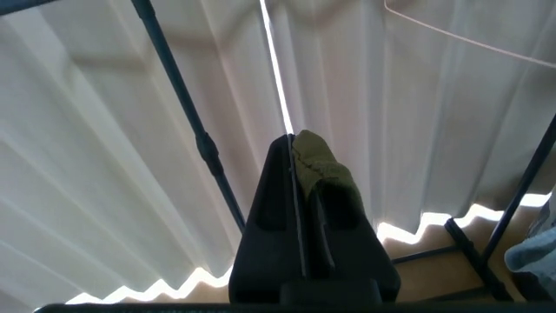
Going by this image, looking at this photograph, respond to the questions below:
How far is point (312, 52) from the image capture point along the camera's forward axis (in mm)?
653

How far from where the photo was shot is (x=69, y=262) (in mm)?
1050

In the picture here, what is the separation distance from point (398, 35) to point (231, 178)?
0.579 meters

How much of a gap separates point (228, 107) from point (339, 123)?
308 mm

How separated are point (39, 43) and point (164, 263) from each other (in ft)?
2.805

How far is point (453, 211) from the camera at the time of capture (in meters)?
1.139

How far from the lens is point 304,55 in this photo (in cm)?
65.0

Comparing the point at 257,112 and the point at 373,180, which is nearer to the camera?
the point at 257,112

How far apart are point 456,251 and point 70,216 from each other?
1.362m

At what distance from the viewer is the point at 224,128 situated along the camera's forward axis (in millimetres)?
756

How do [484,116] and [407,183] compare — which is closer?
[484,116]

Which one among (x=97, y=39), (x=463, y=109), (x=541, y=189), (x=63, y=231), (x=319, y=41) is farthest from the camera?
(x=541, y=189)

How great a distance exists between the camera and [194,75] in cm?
63.4

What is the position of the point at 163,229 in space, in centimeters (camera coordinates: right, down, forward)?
(-40.6, 26.6, 102.3)

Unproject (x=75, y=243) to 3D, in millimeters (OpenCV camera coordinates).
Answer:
(-690, 298, 966)

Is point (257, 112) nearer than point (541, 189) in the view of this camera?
Yes

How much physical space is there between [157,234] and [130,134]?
0.482 meters

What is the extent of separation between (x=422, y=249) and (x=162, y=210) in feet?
3.273

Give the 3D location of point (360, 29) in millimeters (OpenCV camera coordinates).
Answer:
(177, -268, 598)

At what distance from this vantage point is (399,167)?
948mm

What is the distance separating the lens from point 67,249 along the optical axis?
995 mm

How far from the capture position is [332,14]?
596 millimetres

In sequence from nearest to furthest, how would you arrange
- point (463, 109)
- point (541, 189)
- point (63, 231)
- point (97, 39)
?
1. point (97, 39)
2. point (463, 109)
3. point (63, 231)
4. point (541, 189)
